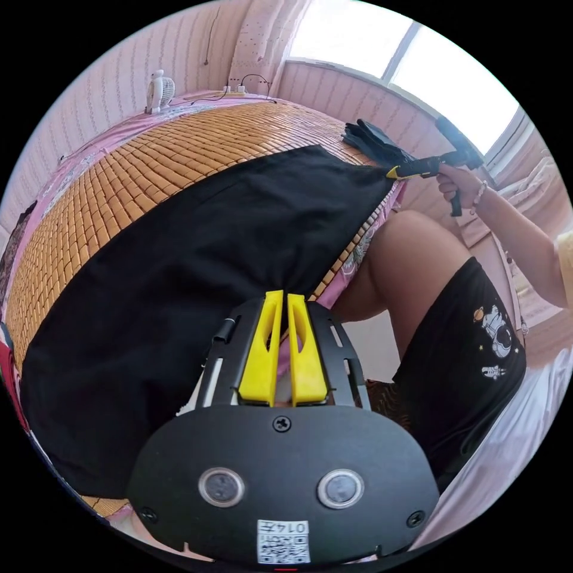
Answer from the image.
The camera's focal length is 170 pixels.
Find the distance between the surface at (430, 356) and the camera. (Unit: metres) -> about 0.17 meters
Find the distance between the surface at (209, 203) and the camera. (Unit: metres) -> about 0.24 meters
Find the distance between the surface at (255, 223) and the camera. (Unit: metres) -> about 0.24 meters
Find the distance between the surface at (347, 248) and the camera. (Unit: metres) -> about 0.28 meters
Find the distance between the surface at (174, 396) and the camera. (Unit: metres) -> about 0.14 meters
Find the distance between the surface at (400, 408) and the camera. (Unit: metres) -> about 0.24 meters
Work out how far the surface at (188, 246) is from the camera's viewpoint. (Unit: metres) -> about 0.21 meters
What's the length of the vector from the surface at (188, 246) to the surface at (174, 396)? (Unit: metres) -> about 0.19 meters
